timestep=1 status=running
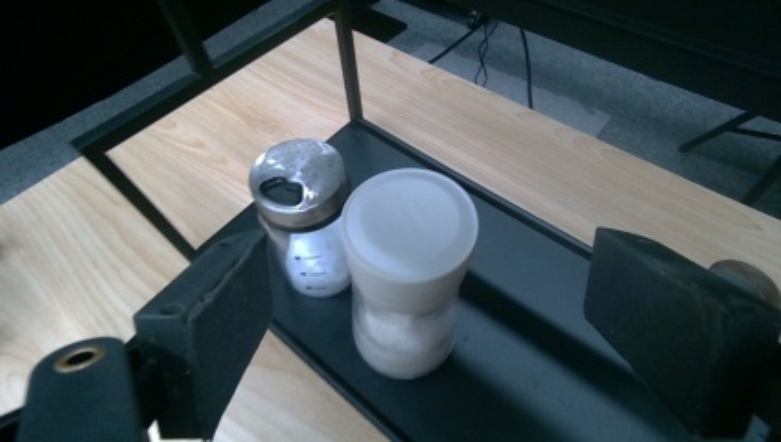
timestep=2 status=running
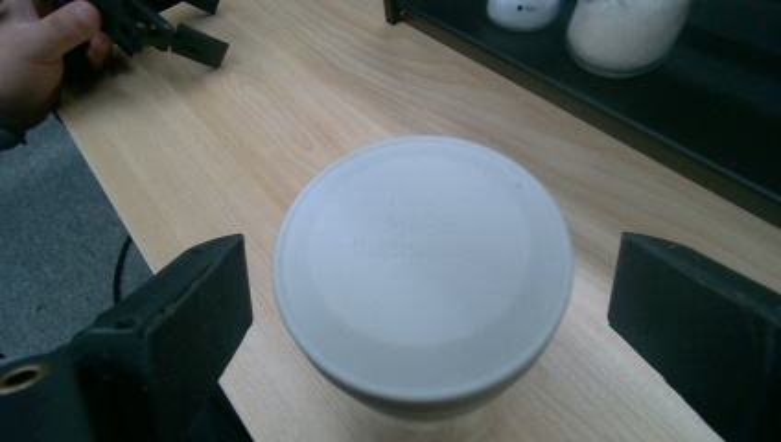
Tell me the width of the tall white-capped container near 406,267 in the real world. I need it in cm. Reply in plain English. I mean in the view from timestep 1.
Width-wise, the tall white-capped container near 406,267 comes in at 4.6 centimeters.

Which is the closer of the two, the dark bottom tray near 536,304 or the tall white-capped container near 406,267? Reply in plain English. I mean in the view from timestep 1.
Of the tall white-capped container near 406,267 and the dark bottom tray near 536,304, the one nearer the lens is the tall white-capped container.

